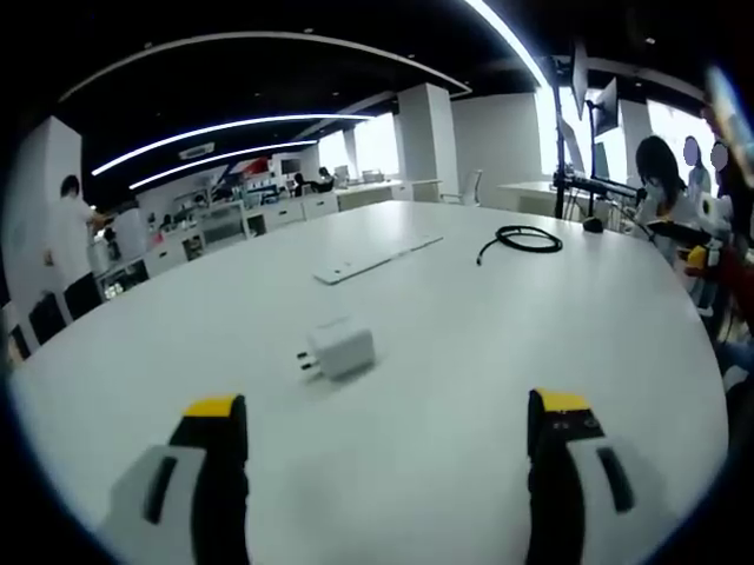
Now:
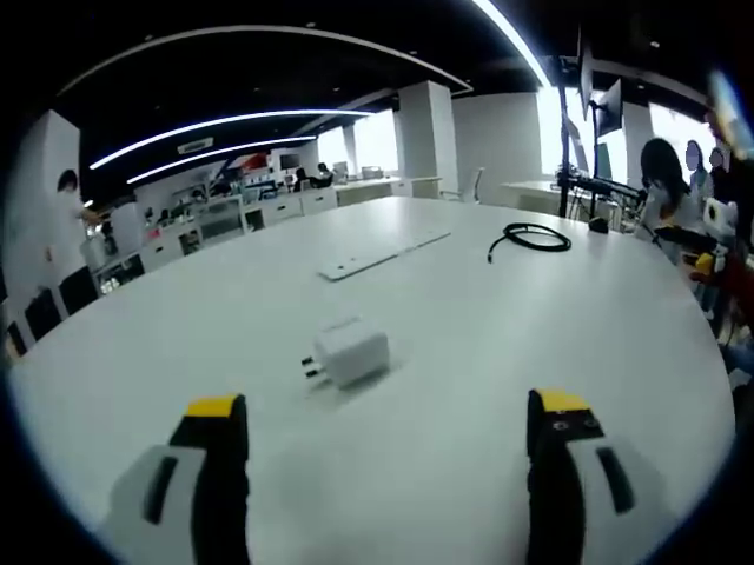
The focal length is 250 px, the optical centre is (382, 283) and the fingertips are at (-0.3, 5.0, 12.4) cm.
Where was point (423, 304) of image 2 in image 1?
[414, 305]
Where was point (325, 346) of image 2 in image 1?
[317, 341]
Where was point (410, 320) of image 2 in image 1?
[400, 320]
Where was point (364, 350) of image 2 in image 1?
[353, 345]
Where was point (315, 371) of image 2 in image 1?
[309, 364]
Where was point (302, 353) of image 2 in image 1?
[297, 349]
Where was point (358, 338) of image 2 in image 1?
[346, 334]
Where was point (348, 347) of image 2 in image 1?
[338, 342]
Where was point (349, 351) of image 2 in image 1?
[339, 345]
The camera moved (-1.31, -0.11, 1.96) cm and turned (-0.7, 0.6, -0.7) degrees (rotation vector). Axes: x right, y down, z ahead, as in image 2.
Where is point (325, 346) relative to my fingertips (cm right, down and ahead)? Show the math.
Match in image 1: (317, 341)
Lens distortion: too large to triangulate
Depth: about 16.2 cm
Right of the camera: about -3.9 cm
Down from the camera: about 4.3 cm
From the fingertips = (right, down, depth) - fingertips = (-3.9, 4.3, 16.2) - (-0.3, 5.0, 12.4) = (-3.6, -0.7, 3.8) cm
Between the fingers? no
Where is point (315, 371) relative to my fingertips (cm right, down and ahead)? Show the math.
Match in image 1: (309, 364)
Lens distortion: small
Without the rotation = (309, 364) rotated by (0.7, -0.6, 0.7) degrees = (305, 360)
Parallax in y = 360 - 371 = -11 px
Pixels from centre = 360 - 283 = 77 px
Depth = (focal length * move down - pixels from centre * move ahead) / parallax = (250 * (-0.11) - 77 * 1.96) / (-11) = (-27.5 - 150.92) / (-11) = -178.42 / (-11) = 16.2 cm
Right of the camera: about -4.7 cm
Down from the camera: about 6.2 cm
From the fingertips = (right, down, depth) - fingertips = (-4.7, 6.2, 16.2) - (-0.3, 5.0, 12.4) = (-4.4, 1.2, 3.8) cm
Between the fingers? no
